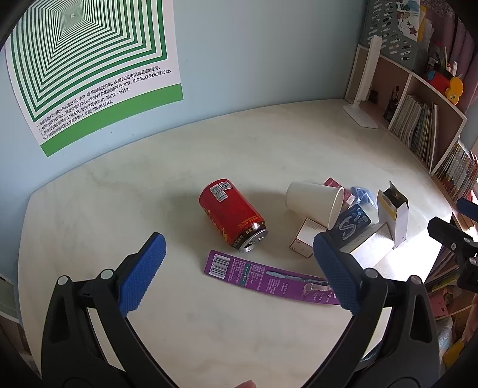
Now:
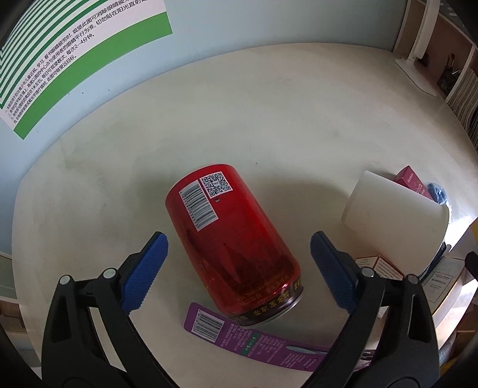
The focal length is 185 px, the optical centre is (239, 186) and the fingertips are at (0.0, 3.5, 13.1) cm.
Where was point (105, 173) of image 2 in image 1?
[140, 192]
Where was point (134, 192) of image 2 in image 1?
[167, 201]
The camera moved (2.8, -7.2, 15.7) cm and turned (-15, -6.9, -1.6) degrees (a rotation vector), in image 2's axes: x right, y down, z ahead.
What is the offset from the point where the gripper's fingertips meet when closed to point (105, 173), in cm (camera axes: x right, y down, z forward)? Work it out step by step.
Same point in image 1: (140, 192)
Lens distortion: too large to triangulate
Depth by eye ≈ 21.1 cm
Right of the camera ≈ -19.2 cm
Down from the camera ≈ -1.9 cm
From the fingertips = (right, down, depth) - fingertips = (-19.2, -1.9, 21.1) - (0.0, 3.5, 13.1) = (-19.2, -5.4, 8.0) cm
If I closed now, would that point be between the fingertips? no
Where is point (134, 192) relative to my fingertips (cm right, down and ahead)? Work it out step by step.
Same point in image 1: (167, 201)
Lens distortion: too large to triangulate
Depth by eye ≈ 19.3 cm
Right of the camera ≈ -12.5 cm
Down from the camera ≈ 0.7 cm
From the fingertips = (right, down, depth) - fingertips = (-12.5, 0.7, 19.3) - (0.0, 3.5, 13.1) = (-12.5, -2.8, 6.2) cm
If I closed now, would that point be between the fingertips? no
